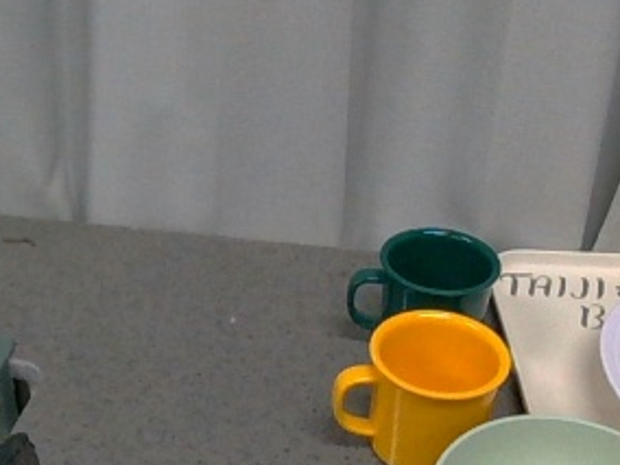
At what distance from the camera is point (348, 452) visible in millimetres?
496

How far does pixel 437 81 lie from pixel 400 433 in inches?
10.98

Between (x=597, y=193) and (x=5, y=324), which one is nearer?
(x=5, y=324)

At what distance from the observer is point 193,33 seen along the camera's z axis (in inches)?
24.90

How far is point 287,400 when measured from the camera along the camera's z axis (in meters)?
0.536

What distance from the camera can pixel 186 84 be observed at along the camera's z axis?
651 mm

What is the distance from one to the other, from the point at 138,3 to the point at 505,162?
0.945ft

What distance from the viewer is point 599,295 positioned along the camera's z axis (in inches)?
25.64

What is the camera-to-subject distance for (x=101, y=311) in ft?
2.015

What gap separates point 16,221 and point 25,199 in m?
0.021

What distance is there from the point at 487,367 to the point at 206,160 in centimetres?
30.0

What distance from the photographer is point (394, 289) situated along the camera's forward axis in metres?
0.541

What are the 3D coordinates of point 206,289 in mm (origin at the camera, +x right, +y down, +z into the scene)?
(-76, 43, 644)

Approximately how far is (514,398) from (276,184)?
0.829ft

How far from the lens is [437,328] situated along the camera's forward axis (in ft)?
1.638

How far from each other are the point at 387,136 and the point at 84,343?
26.8 centimetres

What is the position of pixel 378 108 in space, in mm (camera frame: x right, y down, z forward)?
(51, -91, 653)

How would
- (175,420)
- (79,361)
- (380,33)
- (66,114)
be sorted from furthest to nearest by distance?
(66,114), (380,33), (79,361), (175,420)

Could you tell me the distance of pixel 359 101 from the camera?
0.654 metres

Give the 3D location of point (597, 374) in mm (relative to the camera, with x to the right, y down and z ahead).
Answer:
(191, 94, 571)

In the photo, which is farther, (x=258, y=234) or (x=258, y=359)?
(x=258, y=234)

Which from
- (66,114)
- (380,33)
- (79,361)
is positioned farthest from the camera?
(66,114)

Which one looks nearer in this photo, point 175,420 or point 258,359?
point 175,420
